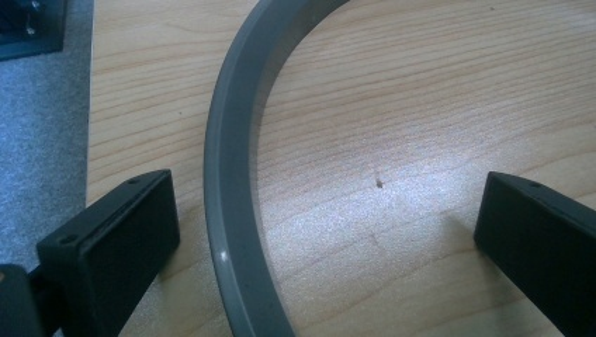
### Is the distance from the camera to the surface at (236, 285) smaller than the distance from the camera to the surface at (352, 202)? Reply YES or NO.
YES

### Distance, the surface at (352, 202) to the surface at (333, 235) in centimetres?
1.3cm

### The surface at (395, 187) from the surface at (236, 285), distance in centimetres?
6.3cm

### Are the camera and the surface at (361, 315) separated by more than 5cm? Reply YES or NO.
YES

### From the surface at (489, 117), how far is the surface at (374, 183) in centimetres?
5.5cm

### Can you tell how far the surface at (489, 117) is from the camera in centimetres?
11.7cm

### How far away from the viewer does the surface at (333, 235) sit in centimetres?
9.7cm

